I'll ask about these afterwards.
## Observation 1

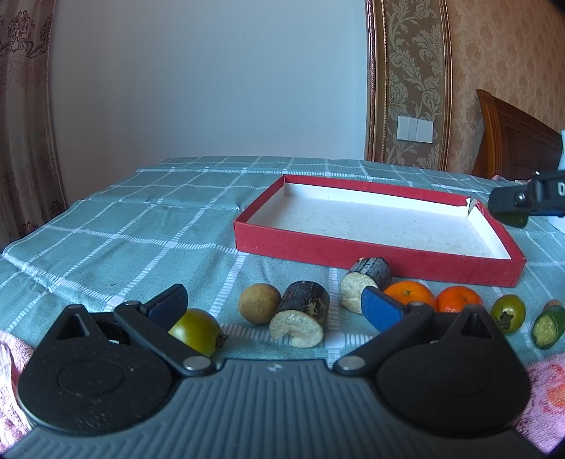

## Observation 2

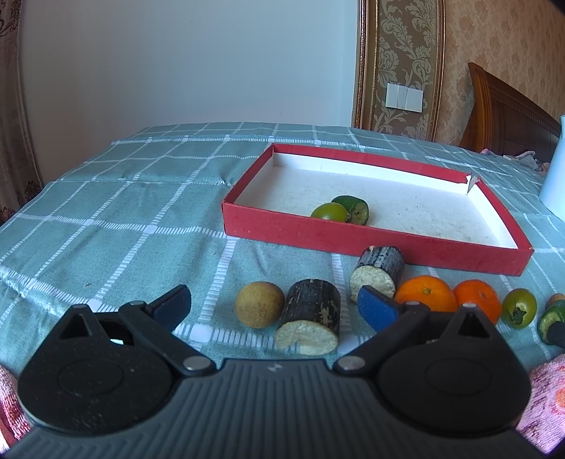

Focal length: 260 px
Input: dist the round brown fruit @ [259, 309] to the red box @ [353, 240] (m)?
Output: 0.098
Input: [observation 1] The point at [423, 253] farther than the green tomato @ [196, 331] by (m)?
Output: 0.059
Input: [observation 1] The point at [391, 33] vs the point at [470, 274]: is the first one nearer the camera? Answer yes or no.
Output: no
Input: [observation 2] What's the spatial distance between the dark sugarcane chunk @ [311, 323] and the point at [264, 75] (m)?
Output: 0.831
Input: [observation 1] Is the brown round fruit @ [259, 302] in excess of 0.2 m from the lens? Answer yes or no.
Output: no
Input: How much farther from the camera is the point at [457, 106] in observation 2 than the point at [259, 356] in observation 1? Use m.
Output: 0.742
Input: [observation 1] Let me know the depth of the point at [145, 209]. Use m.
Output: 0.374
